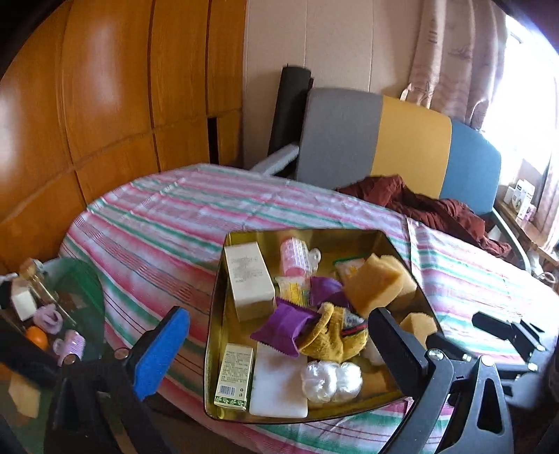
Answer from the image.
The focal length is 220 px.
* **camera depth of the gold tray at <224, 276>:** 0.296 meters
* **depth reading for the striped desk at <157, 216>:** 0.471 meters
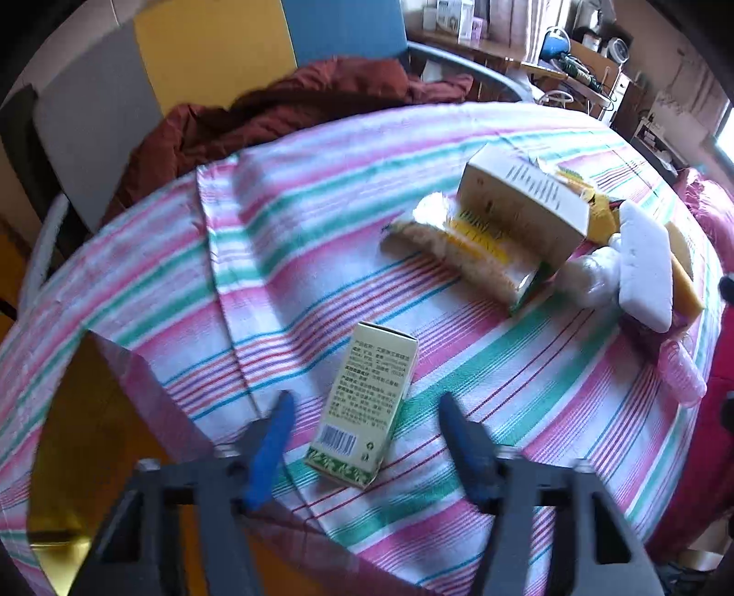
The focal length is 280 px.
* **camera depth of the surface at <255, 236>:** 0.207 meters
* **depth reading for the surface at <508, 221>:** 0.173 meters
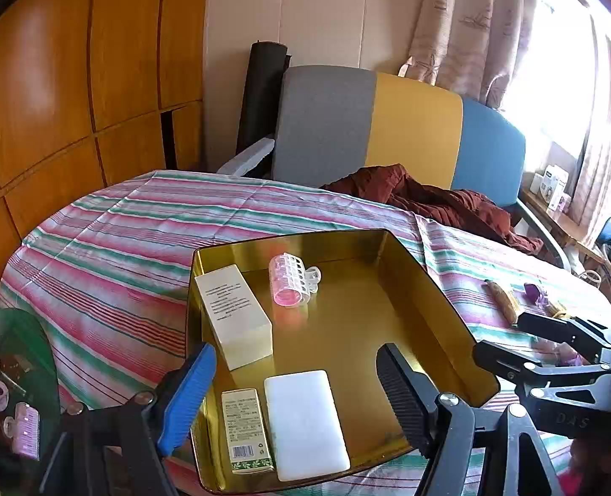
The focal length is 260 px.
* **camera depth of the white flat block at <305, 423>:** 0.176 meters
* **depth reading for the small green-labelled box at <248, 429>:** 0.160 meters
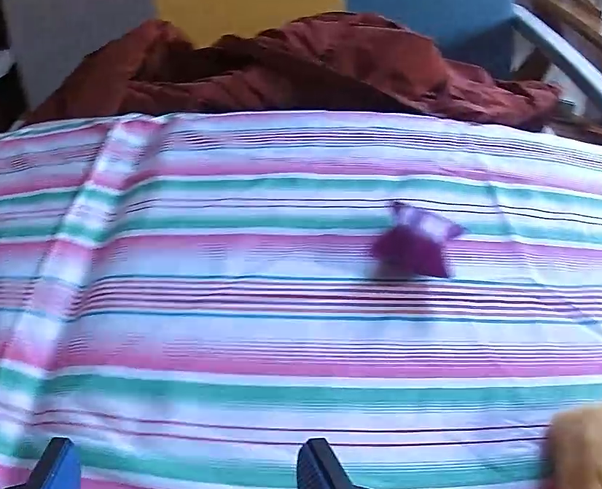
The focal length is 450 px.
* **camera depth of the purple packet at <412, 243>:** 0.280 meters
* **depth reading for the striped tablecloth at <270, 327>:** 0.264 meters
